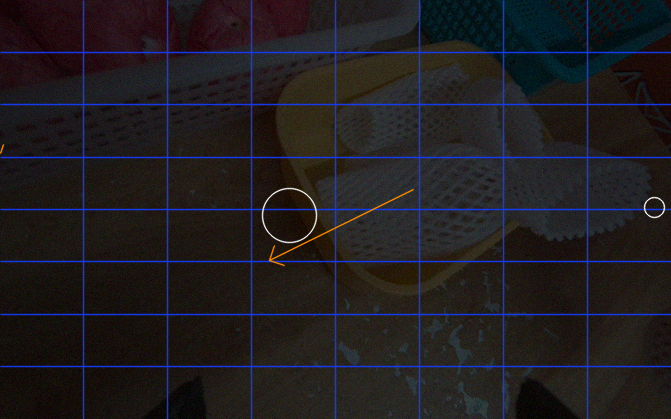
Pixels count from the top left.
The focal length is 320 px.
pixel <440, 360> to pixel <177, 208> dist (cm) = 22.5
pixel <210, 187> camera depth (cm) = 24.4
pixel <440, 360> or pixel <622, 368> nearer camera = pixel <440, 360>
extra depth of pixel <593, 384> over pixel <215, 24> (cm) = 5.5
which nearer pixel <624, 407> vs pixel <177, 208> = pixel <177, 208>
